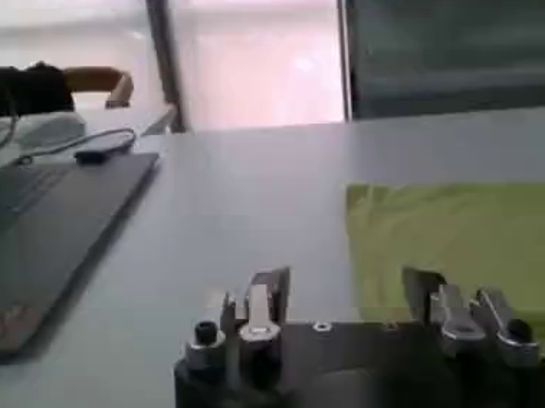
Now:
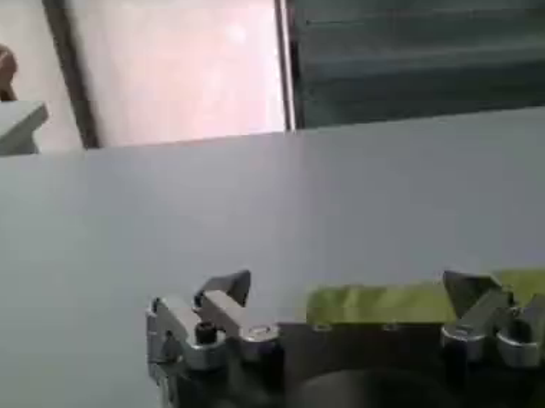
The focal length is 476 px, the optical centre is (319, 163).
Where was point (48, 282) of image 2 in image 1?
[206, 188]
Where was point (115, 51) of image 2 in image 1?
[207, 75]
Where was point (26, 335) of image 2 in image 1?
[201, 206]
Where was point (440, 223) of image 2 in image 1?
[433, 168]
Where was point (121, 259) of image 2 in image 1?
[244, 181]
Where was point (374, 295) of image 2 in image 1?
[385, 194]
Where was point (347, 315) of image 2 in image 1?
[369, 201]
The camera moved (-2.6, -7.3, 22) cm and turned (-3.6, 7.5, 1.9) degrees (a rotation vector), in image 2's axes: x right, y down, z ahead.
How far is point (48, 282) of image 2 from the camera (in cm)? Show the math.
In image 1: (206, 188)
Lens distortion: small
With the camera's turn undone = (206, 188) rotated by (3.6, -7.5, -1.9) degrees = (138, 163)
Disparity in y = 163 − 282 = -119 px
Pixels from centre = 163 − 163 = 0 px
Depth = (focal length × move down − pixels from centre × move ahead) ÷ disparity = (476 × (-7.3) − 0 × 22) ÷ (-119) = (-3474.8 − 0) ÷ (-119) = -3474.8 ÷ (-119) = 29.2 cm
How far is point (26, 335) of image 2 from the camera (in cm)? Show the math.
In image 1: (201, 206)
Lens distortion: small
With the camera's turn undone = (201, 206) rotated by (3.6, -7.5, -1.9) degrees = (134, 182)
Disparity in y = 182 − 335 = -153 px
Pixels from centre = 182 − 163 = 19 px
Depth = (focal length × move down − pixels from centre × move ahead) ÷ disparity = (476 × (-7.3) − 19 × 22) ÷ (-153) = (-3474.8 − 418) ÷ (-153) = -3892.8 ÷ (-153) = 25.4 cm
